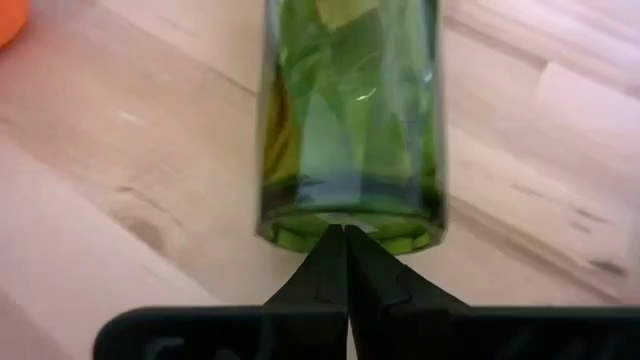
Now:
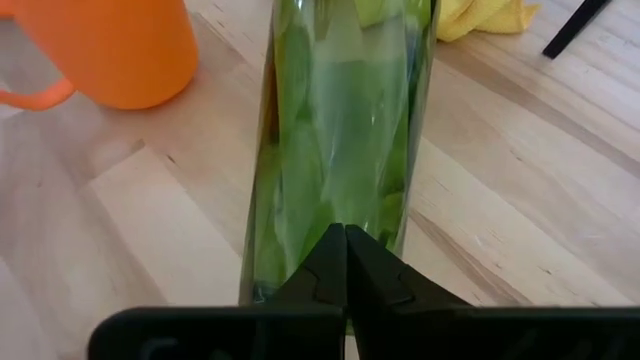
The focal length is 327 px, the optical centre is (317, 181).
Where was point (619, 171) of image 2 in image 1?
[514, 66]
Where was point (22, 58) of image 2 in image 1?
out of view
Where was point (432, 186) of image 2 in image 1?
hidden
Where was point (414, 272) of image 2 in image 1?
on the gripper
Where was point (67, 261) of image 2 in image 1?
out of view
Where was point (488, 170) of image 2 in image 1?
hidden
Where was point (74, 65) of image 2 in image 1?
out of view
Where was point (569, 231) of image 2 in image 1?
[479, 125]
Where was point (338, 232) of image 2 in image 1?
on the gripper
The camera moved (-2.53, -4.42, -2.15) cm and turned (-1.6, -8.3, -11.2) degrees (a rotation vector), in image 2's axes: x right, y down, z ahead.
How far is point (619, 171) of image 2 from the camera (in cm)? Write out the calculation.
Match in image 1: (514, 66)
Lens distortion: small
Without the rotation = (514, 66) rotated by (1.6, 8.3, 11.2) degrees = (610, 93)
Disparity in y = 93 − 171 = -78 px
Pixels from centre = 93 − 181 = -88 px
Depth = (focal length × move down − pixels from centre × move ahead) / disparity = (327 × (-4.42) − (-88) × (-2.15)) / (-78) = (-1445.34 − 189.2) / (-78) = -1634.54 / (-78) = 21.0 cm
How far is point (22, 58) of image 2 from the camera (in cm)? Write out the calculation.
Match in image 1: out of view, so can't triangulate
Depth ≈ 22.4 cm
